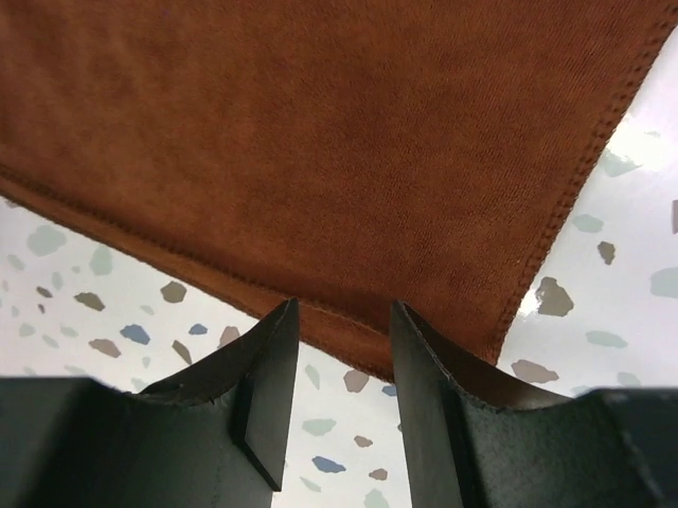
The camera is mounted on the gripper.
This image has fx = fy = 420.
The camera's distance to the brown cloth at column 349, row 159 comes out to 17.0 cm.
